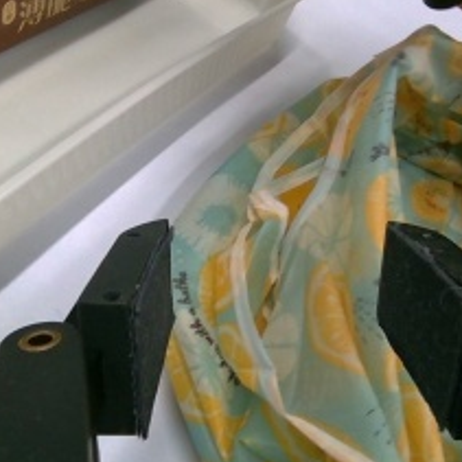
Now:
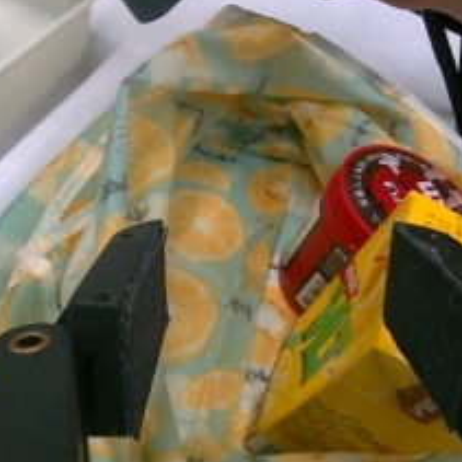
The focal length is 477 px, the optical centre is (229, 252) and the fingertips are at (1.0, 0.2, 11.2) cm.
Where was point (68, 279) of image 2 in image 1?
[301, 226]
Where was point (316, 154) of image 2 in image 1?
out of view
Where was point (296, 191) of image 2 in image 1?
[451, 207]
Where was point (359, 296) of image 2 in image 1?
out of view
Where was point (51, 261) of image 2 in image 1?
[286, 207]
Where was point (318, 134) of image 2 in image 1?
out of view
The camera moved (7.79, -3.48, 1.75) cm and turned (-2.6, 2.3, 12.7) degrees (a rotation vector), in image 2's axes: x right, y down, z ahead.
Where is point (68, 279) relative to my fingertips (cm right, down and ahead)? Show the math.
In image 1: (301, 226)
Lens distortion: small
Without the rotation = (301, 226) rotated by (2.6, -2.3, -12.7) degrees = (272, 191)
Shift in x = 272 - 68 = 204 px
Pixels from centre = 272 - 229 = 43 px
Depth = (focal length · move right - pixels from centre · move ahead) / shift = (477 · 7.79 - 43 · 1.75) / 204 = (3715.83 - 75.25) / 204 = 3640.58 / 204 = 17.8 cm
Right of the camera = (x - centre x) · depth / focal length = (68 - 229) · 17.8 / 477 = -6.0 cm
Down from the camera = (y - centre y) · depth / focal length = (279 - 252) · 17.8 / 477 = 1.0 cm
From the fingertips = (right, down, depth) - fingertips = (-6.0, 1.0, 17.8) - (1.0, 0.2, 11.2) = (-7.0, 0.8, 6.6) cm
Would closing now pinch that exact spot? no
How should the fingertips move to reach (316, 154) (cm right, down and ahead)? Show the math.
In image 1: out of view, so can't triangulate
Depth by eye ≈ 26.5 cm
Right of the camera = (x - centre x) · depth / focal length = (316 - 229) · 26.5 / 477 = 4.8 cm
Down from the camera = (y - centre y) · depth / focal length = (154 - 252) · 26.5 / 477 = -5.4 cm
From the fingertips = (right, down, depth) - fingertips = (4.8, -5.4, 26.5) - (1.0, 0.2, 11.2) = (3.8, -5.6, 15.3) cm
Would closing now pinch that exact spot? no
